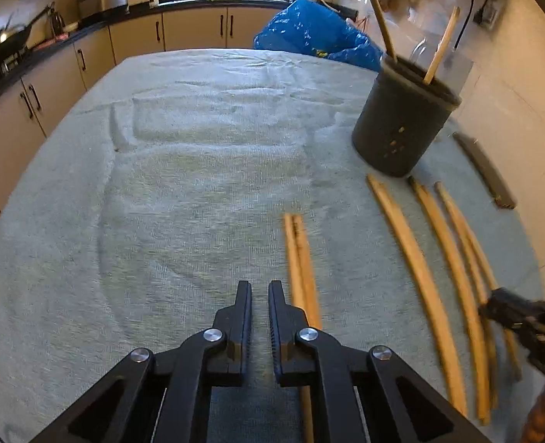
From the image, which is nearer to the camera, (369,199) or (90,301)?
(90,301)

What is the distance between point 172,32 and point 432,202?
4.759 feet

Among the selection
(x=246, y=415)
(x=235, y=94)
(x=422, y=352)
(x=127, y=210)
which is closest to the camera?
(x=246, y=415)

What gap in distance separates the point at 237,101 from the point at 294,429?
0.290 m

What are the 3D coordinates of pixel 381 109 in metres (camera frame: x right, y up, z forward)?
(0.094, 0.095, 0.171)

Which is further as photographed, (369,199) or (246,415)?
(369,199)

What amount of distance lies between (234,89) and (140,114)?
0.116 m

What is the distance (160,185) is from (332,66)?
39.7 cm

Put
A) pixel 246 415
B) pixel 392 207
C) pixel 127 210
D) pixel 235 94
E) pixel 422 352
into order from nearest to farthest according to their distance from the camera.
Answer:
pixel 246 415
pixel 422 352
pixel 127 210
pixel 392 207
pixel 235 94

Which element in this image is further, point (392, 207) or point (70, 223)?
point (392, 207)

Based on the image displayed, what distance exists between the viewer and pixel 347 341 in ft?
0.391

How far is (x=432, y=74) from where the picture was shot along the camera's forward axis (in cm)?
15.7

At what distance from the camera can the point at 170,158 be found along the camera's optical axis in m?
0.177

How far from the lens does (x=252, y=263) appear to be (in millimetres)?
138

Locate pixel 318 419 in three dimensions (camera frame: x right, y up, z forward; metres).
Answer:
(0.013, -0.049, 0.044)

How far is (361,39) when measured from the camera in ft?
1.560

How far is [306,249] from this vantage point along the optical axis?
0.149 m

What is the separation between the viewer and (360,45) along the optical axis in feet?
1.429

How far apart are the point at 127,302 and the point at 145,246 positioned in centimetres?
3.7

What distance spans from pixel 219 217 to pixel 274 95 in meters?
0.188

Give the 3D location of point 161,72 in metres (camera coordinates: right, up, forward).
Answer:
(-0.165, 0.230, 0.282)

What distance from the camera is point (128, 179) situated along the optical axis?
16.0cm

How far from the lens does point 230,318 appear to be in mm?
86
